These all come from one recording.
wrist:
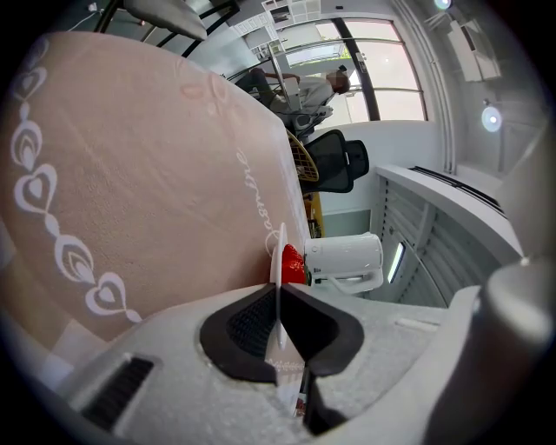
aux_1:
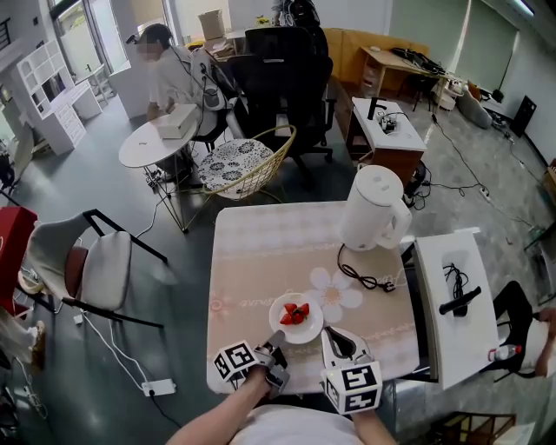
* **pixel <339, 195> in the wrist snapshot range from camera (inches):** 141
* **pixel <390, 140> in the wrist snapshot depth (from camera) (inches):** 98
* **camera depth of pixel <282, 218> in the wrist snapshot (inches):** 10
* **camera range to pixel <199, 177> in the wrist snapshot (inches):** 3
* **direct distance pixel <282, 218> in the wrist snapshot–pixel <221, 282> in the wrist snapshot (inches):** 7
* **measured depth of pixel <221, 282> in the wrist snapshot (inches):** 4
